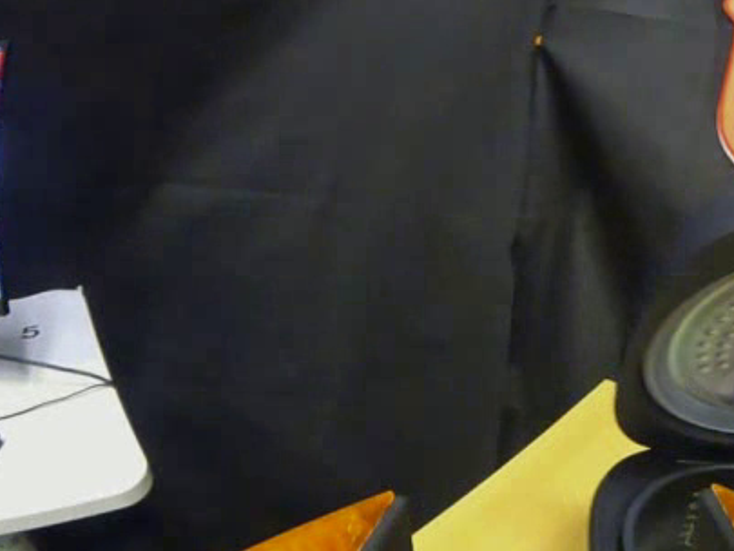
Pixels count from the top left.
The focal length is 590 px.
Operator: Next, the distance between the spot at pixel (604, 189) and the spot at pixel (499, 212). Measure in inches. Use a full sentence.
Robot: The spot at pixel (604, 189) and the spot at pixel (499, 212) are 6.3 in apart.
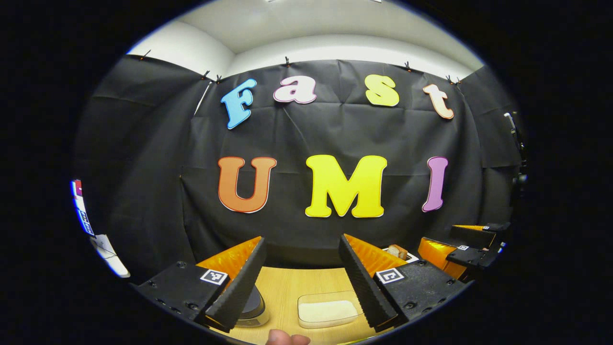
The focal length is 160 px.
Operator: Next, the distance between the wooden table at (288, 287) and the spot at pixel (328, 202). Measure in inches. Use a full sentence.
Robot: The wooden table at (288, 287) and the spot at pixel (328, 202) are 17.4 in apart.
